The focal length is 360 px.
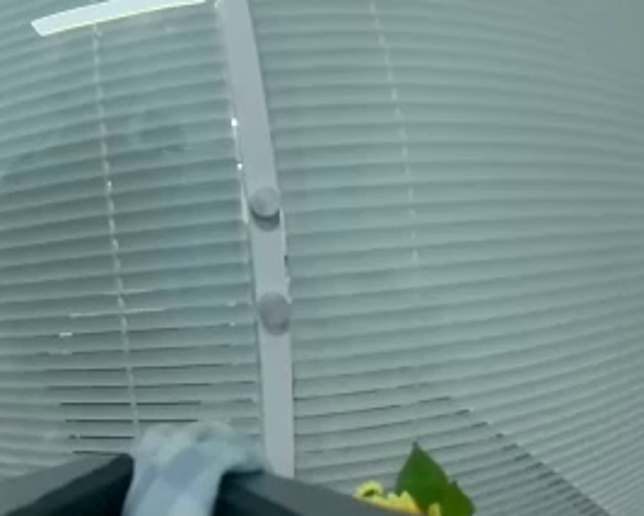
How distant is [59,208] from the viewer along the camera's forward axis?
13.45 inches

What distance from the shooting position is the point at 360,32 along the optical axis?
0.43 metres

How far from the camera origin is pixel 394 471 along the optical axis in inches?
17.49

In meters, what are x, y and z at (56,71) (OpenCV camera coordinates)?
(-0.298, -0.242, 0.335)

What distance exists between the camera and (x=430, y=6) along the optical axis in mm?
455

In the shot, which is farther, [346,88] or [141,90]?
[346,88]

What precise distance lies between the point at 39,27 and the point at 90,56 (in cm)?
9.3

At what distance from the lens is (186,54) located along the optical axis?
1.244ft

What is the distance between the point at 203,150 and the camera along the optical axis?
387mm

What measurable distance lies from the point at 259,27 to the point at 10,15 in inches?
13.16

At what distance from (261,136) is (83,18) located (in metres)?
0.28

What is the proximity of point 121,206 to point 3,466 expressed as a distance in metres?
0.41

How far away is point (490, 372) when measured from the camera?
47.9 cm

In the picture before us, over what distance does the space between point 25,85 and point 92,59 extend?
0.313 ft

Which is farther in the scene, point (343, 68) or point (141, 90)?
point (343, 68)

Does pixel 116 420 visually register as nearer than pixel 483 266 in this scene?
Yes

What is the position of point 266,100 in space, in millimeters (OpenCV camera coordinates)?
(-52, -176, 394)

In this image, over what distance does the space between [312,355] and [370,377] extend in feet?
0.25

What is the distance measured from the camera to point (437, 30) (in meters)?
0.46

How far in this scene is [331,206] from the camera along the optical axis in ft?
1.36

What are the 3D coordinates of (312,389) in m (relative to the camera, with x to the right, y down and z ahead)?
(-0.005, 0.147, 0.412)
